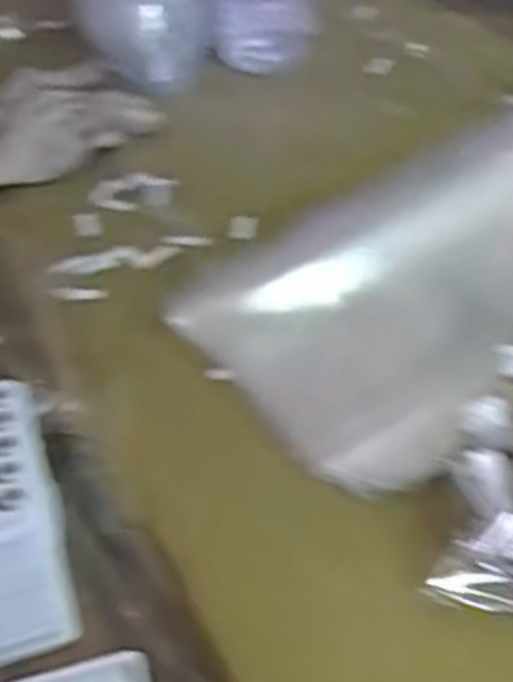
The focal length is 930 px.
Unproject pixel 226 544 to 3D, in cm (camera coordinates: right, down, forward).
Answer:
(-1.4, 9.4, 42.5)

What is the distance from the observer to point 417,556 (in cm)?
40.8

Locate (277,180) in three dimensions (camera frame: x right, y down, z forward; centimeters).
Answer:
(1.5, -10.8, 64.1)

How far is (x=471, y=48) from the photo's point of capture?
738mm

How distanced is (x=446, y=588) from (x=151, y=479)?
0.151 metres

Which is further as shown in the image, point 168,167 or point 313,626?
point 168,167

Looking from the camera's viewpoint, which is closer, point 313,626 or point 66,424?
point 313,626

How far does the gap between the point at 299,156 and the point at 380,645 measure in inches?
15.10

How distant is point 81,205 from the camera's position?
62.8 cm

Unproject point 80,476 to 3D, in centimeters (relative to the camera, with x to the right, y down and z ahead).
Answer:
(-9.0, 7.0, 48.3)

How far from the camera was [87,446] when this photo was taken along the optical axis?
1.582 ft

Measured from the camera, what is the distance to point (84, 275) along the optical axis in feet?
1.881

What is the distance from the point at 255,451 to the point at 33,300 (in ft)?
0.596

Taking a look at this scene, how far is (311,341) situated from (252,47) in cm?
32.0

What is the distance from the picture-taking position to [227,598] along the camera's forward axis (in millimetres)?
407

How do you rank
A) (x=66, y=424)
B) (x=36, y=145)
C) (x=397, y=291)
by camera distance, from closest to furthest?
(x=66, y=424) → (x=397, y=291) → (x=36, y=145)

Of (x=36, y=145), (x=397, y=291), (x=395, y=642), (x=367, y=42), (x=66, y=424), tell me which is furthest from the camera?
(x=367, y=42)

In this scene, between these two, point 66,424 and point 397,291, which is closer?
point 66,424

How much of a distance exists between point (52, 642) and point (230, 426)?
13.4 centimetres

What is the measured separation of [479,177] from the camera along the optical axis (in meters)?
0.590

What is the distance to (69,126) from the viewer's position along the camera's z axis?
0.636m

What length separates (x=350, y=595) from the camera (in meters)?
0.403

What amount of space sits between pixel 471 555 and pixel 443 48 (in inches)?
19.07
